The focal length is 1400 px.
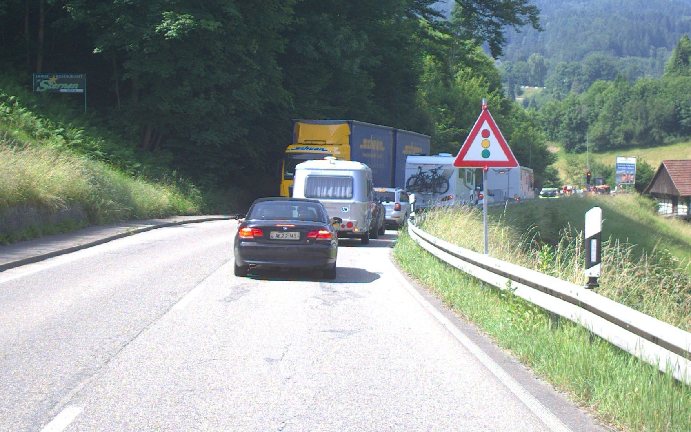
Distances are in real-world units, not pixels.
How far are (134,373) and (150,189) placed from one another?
124ft

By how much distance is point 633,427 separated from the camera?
343 inches

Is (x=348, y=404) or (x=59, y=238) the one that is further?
(x=59, y=238)

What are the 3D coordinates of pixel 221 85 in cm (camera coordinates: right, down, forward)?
(-487, -505, 5461)

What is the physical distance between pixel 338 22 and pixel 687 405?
55.6 meters

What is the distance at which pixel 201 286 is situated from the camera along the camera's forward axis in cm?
2155

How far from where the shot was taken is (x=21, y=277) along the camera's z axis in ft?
73.6

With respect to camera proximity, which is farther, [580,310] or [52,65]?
[52,65]

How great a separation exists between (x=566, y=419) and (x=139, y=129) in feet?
157

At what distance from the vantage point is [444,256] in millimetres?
24936

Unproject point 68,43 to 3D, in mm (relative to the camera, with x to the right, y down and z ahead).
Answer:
(-13037, -8066, 65731)

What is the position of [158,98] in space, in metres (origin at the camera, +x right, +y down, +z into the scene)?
(-7.42, -4.64, 55.47)

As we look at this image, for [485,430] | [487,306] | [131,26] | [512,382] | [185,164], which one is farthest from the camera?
[185,164]

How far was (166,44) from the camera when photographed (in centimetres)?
5302

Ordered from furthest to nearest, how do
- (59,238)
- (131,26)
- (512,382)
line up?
(131,26) > (59,238) > (512,382)

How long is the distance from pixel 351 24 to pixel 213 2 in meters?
22.3

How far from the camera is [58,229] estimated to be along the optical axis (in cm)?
3516

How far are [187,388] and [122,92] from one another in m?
53.3

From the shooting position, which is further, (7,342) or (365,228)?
(365,228)

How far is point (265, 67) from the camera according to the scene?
184 ft

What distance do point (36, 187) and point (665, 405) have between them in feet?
90.4

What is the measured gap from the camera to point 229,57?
55547 mm

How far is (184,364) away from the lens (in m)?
12.1
